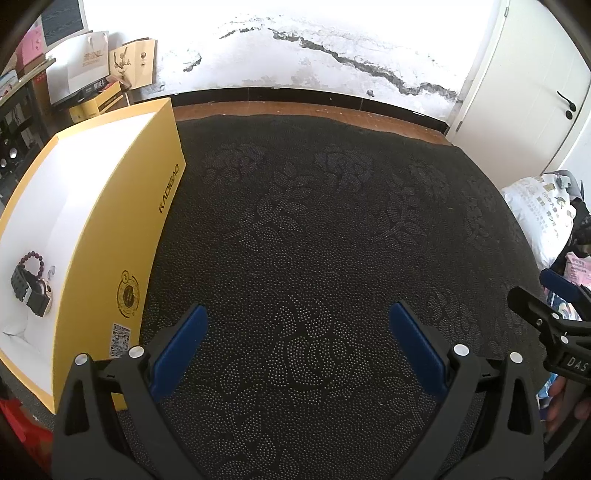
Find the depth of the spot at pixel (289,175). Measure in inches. 11.5in.
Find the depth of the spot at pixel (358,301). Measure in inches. 8.2in.
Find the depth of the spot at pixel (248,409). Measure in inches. 5.7in.
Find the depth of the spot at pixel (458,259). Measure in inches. 9.9in.
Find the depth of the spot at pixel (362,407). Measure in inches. 6.0in.
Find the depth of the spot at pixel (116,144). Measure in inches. 6.5in.
